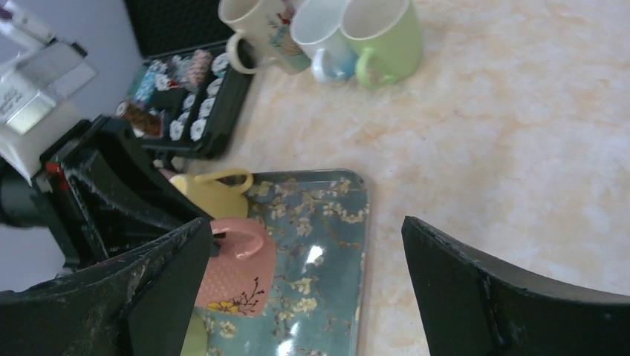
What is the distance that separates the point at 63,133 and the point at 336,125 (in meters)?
0.32

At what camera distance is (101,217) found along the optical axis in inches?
8.60

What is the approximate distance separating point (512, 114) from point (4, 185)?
0.44 meters

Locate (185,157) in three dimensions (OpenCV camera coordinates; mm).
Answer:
(-242, -42, 596)

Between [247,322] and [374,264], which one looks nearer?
[374,264]

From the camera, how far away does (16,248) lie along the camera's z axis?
655mm

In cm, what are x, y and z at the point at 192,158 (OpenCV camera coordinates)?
(-21.8, -3.9, 57.2)

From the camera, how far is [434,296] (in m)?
0.11

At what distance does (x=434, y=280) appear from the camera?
0.368 feet

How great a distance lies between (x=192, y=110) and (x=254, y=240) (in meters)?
0.38

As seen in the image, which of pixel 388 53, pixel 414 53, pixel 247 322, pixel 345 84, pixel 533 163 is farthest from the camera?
pixel 345 84

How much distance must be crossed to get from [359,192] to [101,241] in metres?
0.27

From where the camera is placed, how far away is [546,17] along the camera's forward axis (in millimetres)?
359

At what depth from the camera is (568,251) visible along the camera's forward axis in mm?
282

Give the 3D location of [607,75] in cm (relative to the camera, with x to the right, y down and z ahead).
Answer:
(28.6, -10.3, 31.1)

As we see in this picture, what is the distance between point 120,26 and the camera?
709mm

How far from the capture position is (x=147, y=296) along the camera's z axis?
0.297 feet

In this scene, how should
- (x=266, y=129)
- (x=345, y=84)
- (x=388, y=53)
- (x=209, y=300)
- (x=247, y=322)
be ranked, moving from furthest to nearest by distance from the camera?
(x=266, y=129), (x=345, y=84), (x=247, y=322), (x=388, y=53), (x=209, y=300)

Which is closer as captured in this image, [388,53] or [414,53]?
[388,53]

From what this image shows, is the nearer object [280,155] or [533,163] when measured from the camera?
[533,163]

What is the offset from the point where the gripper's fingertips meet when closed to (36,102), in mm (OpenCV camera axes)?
(-147, -62, 23)

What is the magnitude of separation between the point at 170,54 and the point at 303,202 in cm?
47.0

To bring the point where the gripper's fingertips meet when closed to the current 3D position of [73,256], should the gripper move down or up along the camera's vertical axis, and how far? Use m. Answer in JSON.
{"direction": "down", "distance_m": 0.033}

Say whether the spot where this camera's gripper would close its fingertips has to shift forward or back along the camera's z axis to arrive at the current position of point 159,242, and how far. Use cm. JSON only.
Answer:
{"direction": "back", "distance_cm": 4.0}

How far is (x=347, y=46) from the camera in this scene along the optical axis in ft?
1.38

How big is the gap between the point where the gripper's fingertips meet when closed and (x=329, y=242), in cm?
25.8

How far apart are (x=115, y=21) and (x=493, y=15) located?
74.2cm
